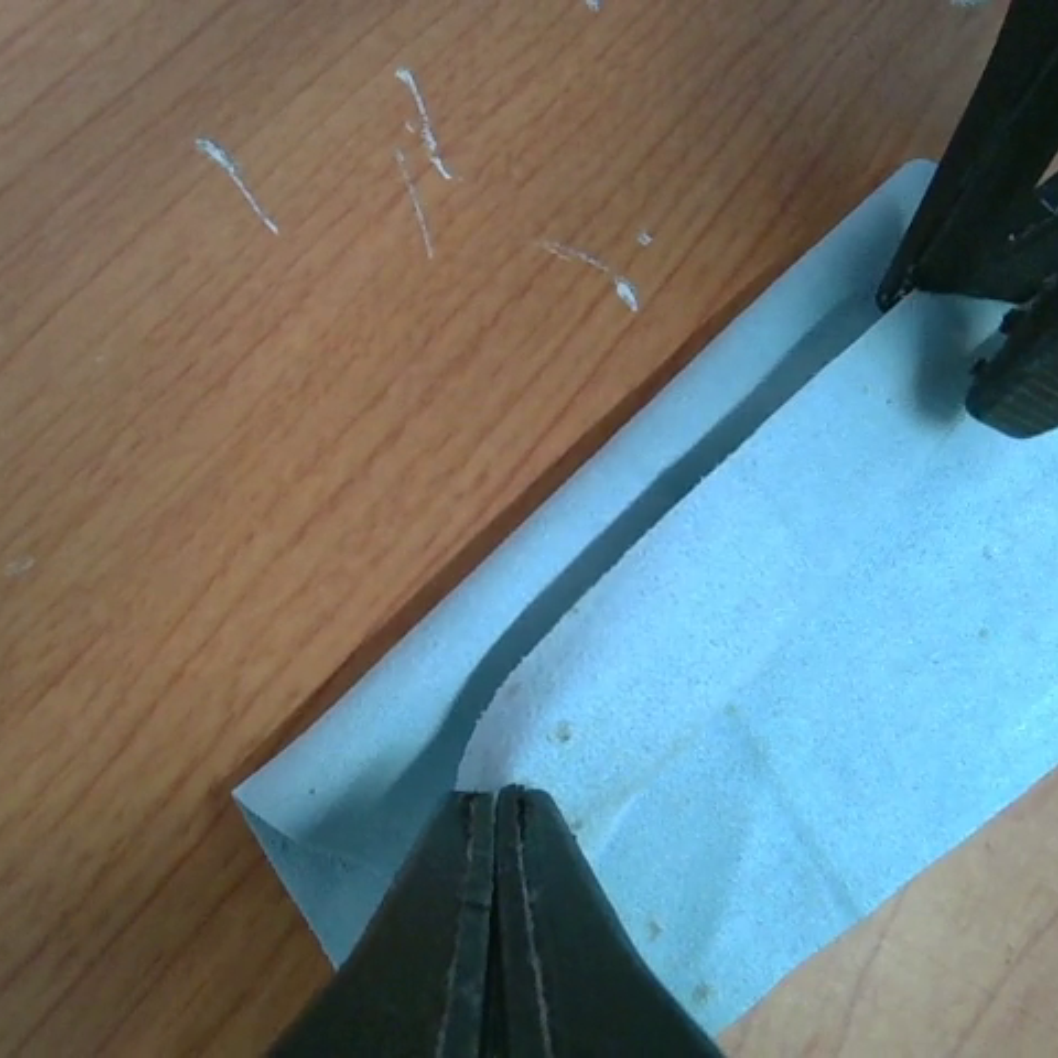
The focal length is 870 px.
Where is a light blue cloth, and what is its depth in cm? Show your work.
Location: (776, 666)
Edges: (568, 483), (886, 894)
Span in the image = sqrt((886 - 568)^2 + (894 - 483)^2) = 520 px
True span: about 7.0 cm
Distance from the camera = focal length * true span / span in the image = 870 * 7.0 / 520 = 11.7 cm
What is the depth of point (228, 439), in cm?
11.7
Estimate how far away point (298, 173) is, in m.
0.127
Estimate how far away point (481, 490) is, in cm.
12.0
